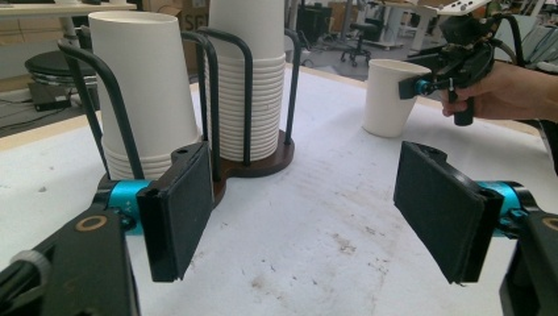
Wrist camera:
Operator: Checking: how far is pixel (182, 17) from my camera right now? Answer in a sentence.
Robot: I'd estimate 228.9 cm.
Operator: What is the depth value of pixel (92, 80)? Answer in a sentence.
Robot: The depth is 88.2 cm.
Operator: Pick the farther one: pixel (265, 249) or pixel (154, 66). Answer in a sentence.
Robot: I think pixel (265, 249).
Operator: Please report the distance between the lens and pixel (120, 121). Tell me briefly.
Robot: Around 16.7 cm.
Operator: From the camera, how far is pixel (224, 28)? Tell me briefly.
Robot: Close to 22.9 cm.
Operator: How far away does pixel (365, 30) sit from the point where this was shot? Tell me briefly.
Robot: 349.6 cm, roughly.
